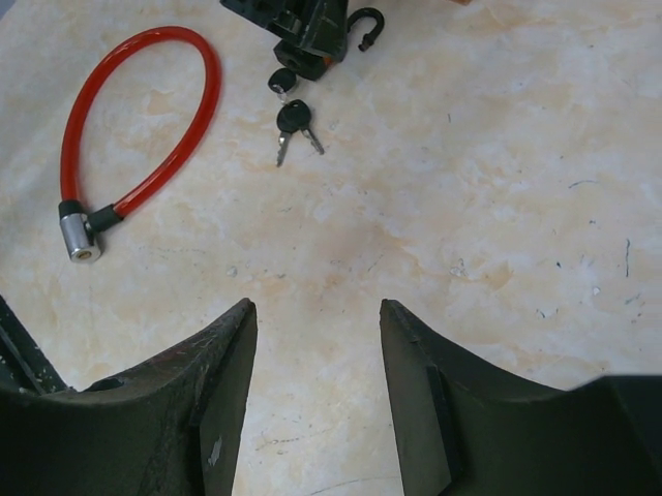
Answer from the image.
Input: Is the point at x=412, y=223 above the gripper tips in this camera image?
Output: Yes.
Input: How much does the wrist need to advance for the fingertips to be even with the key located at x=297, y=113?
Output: About 0.22 metres, forward only.
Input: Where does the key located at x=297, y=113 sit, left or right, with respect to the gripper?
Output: For the key located at x=297, y=113, it's left.
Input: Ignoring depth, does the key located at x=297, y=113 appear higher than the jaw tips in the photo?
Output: Yes.
